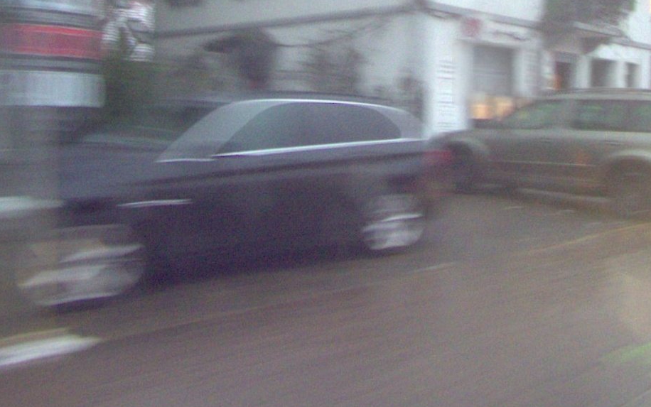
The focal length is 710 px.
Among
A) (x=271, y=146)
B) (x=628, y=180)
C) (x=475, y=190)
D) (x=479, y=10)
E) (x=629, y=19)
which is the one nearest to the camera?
(x=271, y=146)

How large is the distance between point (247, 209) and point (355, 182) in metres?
1.14

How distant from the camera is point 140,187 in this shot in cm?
472

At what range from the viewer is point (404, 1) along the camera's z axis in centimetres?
1349

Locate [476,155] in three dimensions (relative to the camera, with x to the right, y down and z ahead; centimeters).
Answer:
(230, -72, 1096)

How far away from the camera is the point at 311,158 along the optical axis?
5.76 metres

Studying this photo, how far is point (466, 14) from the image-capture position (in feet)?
45.2

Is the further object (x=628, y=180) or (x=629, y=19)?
(x=629, y=19)

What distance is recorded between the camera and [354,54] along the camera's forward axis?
1453cm

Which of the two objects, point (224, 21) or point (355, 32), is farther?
point (224, 21)

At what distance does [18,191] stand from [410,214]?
3.60m

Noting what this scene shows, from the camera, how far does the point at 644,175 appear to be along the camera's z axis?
926cm

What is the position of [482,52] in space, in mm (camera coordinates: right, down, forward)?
(3226, -2994, 14476)

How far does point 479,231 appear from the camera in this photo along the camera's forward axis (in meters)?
7.83

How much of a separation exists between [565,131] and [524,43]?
20.6ft

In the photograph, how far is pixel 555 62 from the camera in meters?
16.7

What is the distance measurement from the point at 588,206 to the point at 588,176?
17.2 inches

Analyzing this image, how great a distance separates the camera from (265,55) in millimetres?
16787

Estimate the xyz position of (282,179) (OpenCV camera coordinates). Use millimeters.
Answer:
(-347, -187, 5633)

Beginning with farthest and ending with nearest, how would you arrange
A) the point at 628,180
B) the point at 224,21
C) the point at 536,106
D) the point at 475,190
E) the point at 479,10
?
1. the point at 224,21
2. the point at 479,10
3. the point at 475,190
4. the point at 536,106
5. the point at 628,180

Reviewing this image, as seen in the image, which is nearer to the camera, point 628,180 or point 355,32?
point 628,180

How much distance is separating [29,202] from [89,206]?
0.39 meters

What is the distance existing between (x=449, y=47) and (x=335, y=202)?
8.45m
